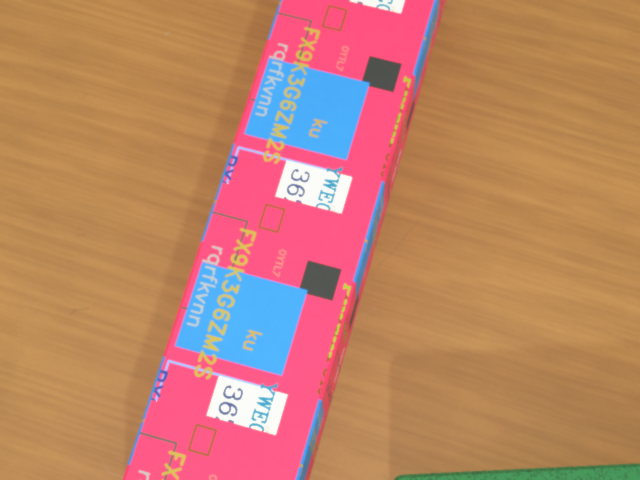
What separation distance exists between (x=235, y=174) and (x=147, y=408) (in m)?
0.07

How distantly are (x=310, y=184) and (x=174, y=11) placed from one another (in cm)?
9.3

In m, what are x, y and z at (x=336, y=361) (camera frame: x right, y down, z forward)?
(0.005, 0.034, 0.356)

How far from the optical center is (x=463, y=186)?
0.40 metres

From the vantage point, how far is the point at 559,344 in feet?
1.24

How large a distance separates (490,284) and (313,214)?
0.06 m

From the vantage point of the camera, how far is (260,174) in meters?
0.36

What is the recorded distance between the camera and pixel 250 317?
348 millimetres

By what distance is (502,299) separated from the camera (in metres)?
0.38

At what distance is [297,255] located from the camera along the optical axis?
1.160ft

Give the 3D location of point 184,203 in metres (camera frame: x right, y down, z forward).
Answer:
(-0.042, -0.011, 0.397)

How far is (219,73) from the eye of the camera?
1.345ft

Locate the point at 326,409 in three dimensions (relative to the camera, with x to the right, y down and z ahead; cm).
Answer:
(0.2, 4.8, 36.5)

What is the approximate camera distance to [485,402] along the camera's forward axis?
1.229 feet

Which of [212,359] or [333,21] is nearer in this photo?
[212,359]

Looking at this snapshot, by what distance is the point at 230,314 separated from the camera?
0.35 metres

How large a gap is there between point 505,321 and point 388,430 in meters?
0.05

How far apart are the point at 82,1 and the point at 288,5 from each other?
81 millimetres

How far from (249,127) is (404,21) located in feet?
0.18

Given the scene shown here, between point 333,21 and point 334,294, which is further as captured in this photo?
point 333,21
